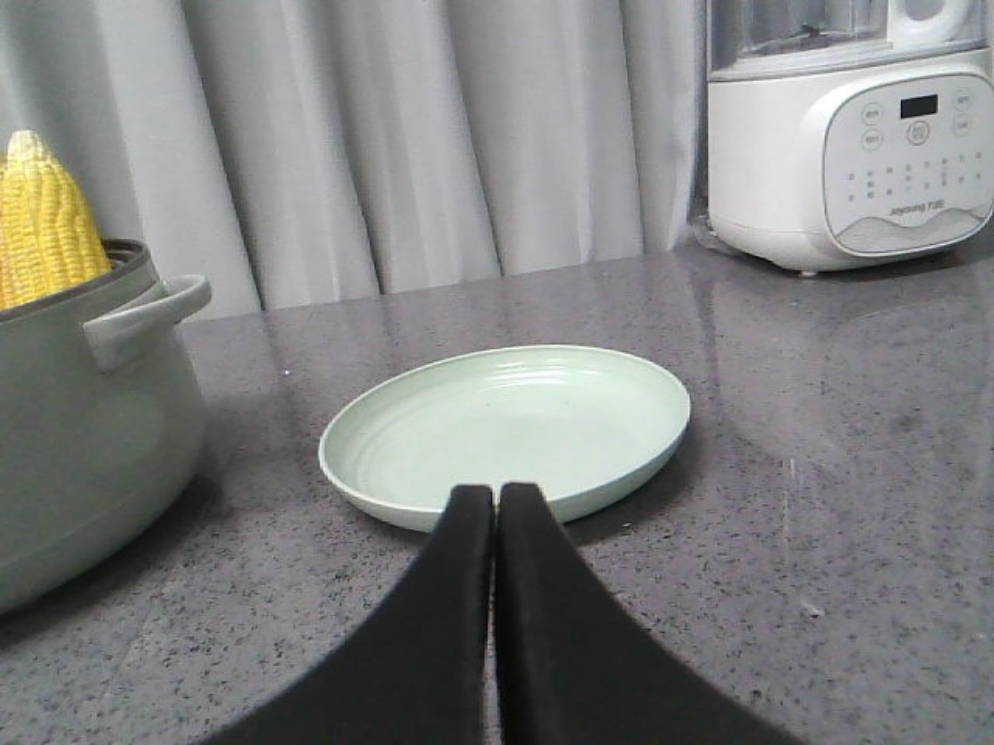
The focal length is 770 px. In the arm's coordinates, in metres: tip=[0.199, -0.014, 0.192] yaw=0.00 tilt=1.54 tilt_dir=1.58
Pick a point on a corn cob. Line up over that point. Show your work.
Corn cob: pixel (50, 239)
Going straight down, the gripper lands: below the image
Gap right in the image ≈ -0.237 m
Gap up in the image ≈ 0.307 m
Image right, in the arm's axes = (cos(yaw), sin(yaw)) = (cos(0.00), sin(0.00)) = (1.000, 0.000)
Image up, in the arm's axes = (-sin(yaw), cos(yaw)) = (0.000, 1.000)
Move = gap right × image right + gap up × image up = -0.237 × (1.000, 0.000) + 0.307 × (0.000, 1.000) = (-0.237, 0.307) m
Goal = tip + move = (0.199, -0.014) + (-0.237, 0.307) = (-0.038, 0.293) m
Distance to move = √((-0.237)² + 0.307²) = 0.388 m
Already lined up (within 0.02 m)? 0.388 ≥ 0.02, so no
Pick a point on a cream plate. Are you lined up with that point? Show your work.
Cream plate: pixel (581, 422)
Going straight down, the gripper lands: below the image
Gap right in the image ≈ 0.030 m
Gap up in the image ≈ 0.291 m
Image right, in the arm's axes = (cos(yaw), sin(yaw)) = (cos(0.00), sin(0.00)) = (1.000, 0.000)
Image up, in the arm's axes = (-sin(yaw), cos(yaw)) = (0.000, 1.000)
Move = gap right × image right + gap up × image up = 0.030 × (1.000, 0.000) + 0.291 × (0.000, 1.000) = (0.030, 0.291) m
Goal = tip + move = (0.199, -0.014) + (0.030, 0.291) = (0.229, 0.277) m
Distance to move = √(0.030² + 0.291²) = 0.293 m
Lined up (within 0.02 m)? 0.293 ≥ 0.02, so no
